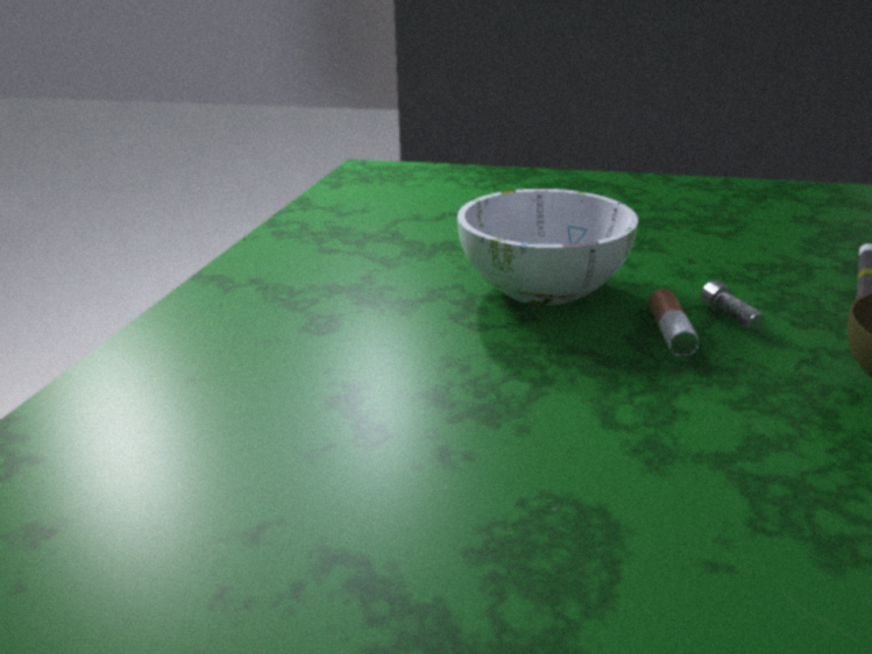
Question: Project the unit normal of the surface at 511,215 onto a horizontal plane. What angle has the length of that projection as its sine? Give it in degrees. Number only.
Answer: 75

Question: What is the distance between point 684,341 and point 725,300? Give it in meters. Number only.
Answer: 0.05

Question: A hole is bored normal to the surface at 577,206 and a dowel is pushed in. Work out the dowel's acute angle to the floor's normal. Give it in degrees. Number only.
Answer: 84

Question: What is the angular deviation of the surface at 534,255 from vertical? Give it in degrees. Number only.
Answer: 4

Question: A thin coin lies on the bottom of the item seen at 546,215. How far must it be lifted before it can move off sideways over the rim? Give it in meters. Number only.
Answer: 0.04

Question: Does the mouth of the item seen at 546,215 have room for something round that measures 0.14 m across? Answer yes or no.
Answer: No.

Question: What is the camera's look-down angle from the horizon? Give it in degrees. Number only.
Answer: 27

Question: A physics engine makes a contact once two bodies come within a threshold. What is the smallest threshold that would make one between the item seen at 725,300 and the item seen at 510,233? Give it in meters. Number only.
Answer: 0.04

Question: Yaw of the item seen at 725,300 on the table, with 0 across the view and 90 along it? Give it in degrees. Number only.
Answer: 71

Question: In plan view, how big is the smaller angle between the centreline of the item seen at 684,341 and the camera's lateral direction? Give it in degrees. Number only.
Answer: 88

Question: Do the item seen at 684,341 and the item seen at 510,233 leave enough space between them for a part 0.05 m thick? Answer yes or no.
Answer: No.

